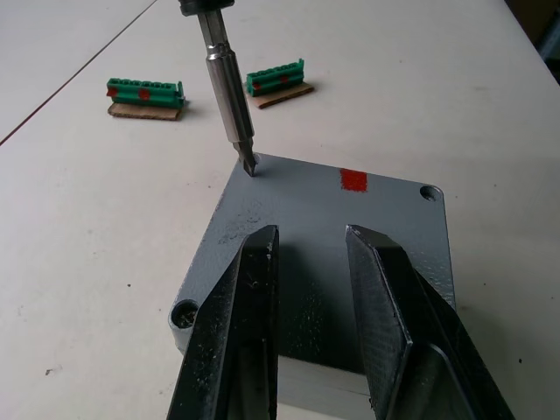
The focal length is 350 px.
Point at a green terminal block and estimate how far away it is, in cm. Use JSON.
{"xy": [263, 82], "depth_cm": 24.1}
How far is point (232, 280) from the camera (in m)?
0.074
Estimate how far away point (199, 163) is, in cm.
20.4
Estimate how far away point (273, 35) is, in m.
0.313
